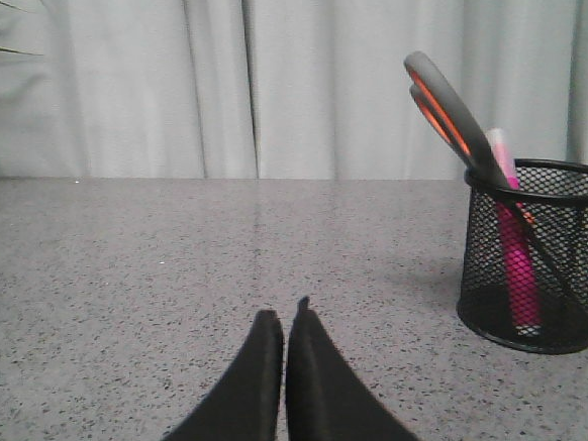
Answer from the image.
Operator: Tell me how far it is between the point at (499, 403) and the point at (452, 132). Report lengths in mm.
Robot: 142 mm
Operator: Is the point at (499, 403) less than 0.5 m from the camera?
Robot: Yes
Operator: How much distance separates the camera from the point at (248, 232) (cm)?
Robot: 48.3 cm
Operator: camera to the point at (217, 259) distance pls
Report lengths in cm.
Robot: 42.6 cm
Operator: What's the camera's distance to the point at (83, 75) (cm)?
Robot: 65.5 cm
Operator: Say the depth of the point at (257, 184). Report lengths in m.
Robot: 0.644 m
